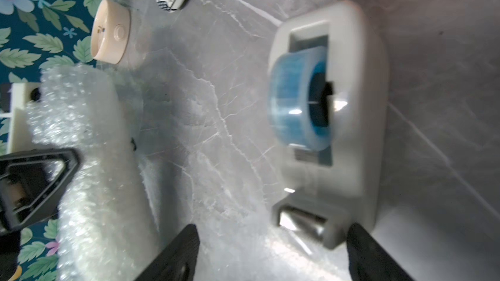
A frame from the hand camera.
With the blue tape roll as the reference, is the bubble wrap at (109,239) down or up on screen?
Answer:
Down
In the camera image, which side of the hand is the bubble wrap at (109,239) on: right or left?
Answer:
Left
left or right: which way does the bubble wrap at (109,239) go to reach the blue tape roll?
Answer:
Right
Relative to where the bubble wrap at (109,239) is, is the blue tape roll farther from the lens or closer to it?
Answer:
Closer
